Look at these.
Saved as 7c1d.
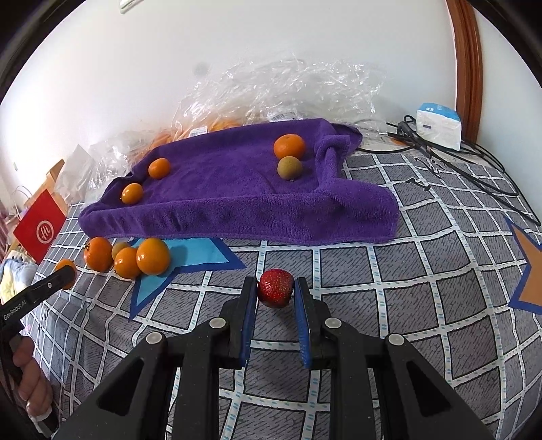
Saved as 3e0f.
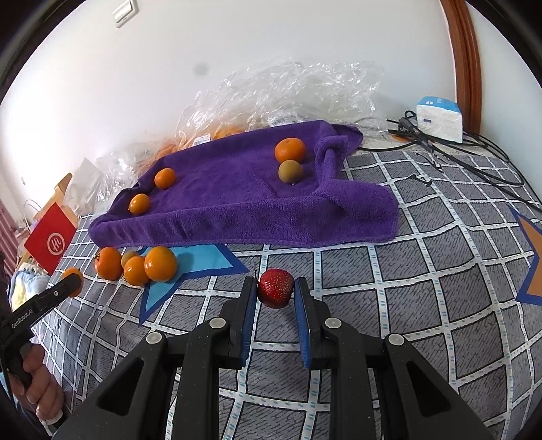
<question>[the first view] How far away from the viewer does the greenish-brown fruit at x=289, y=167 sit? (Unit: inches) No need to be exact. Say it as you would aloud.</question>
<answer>Eight inches.</answer>
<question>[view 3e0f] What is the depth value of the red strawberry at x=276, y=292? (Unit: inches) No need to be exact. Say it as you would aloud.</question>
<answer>Four inches.</answer>
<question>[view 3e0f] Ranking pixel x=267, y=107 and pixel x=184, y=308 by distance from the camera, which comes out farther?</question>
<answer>Pixel x=267, y=107.</answer>
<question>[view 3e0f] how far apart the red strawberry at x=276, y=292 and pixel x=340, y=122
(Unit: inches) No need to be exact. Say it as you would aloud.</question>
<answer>Thirteen inches.</answer>
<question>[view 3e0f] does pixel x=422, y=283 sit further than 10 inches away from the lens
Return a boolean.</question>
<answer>False</answer>
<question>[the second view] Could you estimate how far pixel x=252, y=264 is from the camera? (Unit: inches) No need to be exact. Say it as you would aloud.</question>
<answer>Seven inches.</answer>
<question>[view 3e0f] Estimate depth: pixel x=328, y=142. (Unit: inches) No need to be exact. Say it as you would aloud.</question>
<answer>Eight inches.</answer>
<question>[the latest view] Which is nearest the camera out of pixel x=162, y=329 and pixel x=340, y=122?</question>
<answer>Pixel x=162, y=329.</answer>
